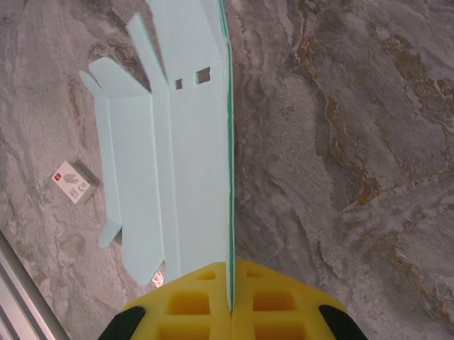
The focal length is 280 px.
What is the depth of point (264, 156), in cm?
31.6
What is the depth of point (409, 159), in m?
0.28
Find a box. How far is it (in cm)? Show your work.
Pixel: (74, 183)
Opposite edges: (64, 192), (83, 173)
Span in pixels = sqrt((83 - 64)^2 + (192 - 173)^2) = 27 px
Real span ≈ 3.3 cm
Depth = focal length * real span / span in pixels = 280 * 3.3 / 27 = 34.2 cm
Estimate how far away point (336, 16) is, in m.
0.33
